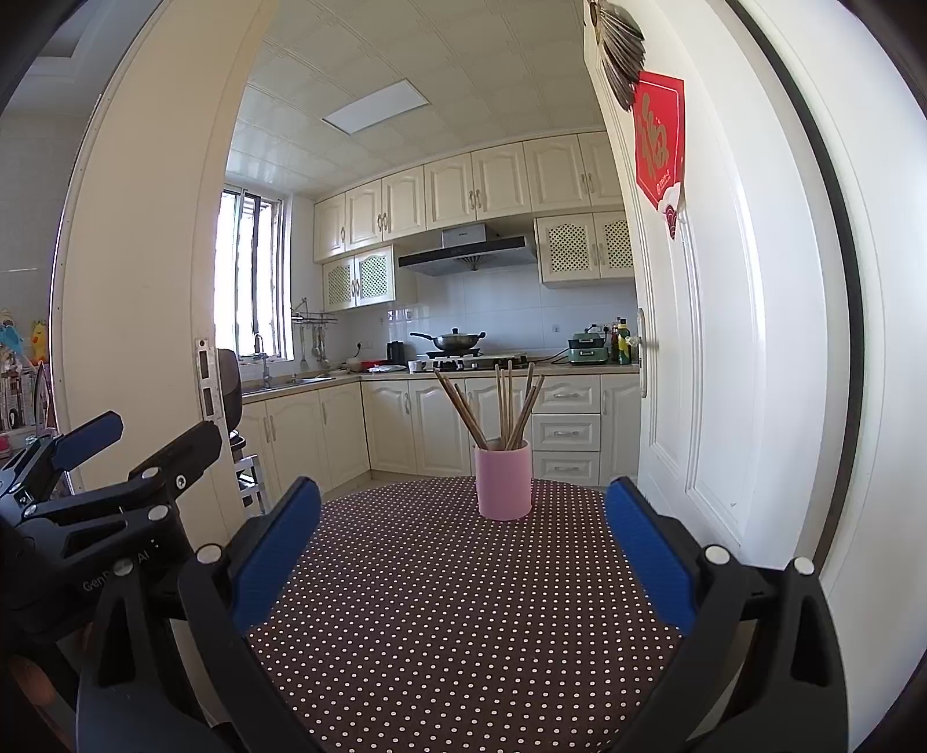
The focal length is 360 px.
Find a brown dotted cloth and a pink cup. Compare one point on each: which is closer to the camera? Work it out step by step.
Brown dotted cloth: pixel (429, 626), depth ≈ 27.5 cm
Pink cup: pixel (503, 471), depth ≈ 47.5 cm
Comparison: 27.5 < 47.5
Closer to the camera: brown dotted cloth
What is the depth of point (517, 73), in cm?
129.1
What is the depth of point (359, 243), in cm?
251.3
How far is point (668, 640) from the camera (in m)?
0.206
